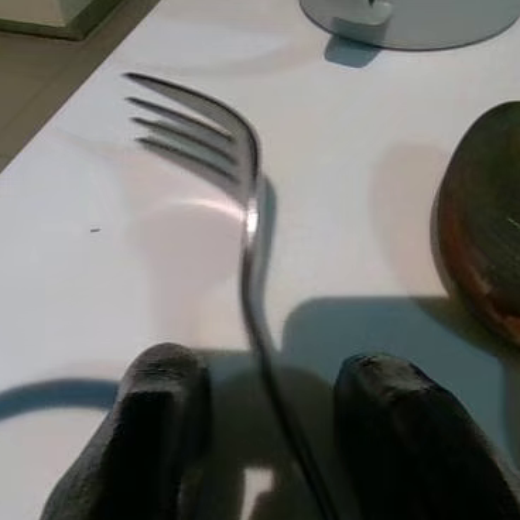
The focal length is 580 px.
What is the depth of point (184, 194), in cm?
14.4
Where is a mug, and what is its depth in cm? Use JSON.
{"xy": [393, 21], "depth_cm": 16.6}
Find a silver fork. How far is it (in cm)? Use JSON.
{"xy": [218, 149], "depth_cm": 15.2}
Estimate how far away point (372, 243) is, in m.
0.130
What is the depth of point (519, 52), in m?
0.172
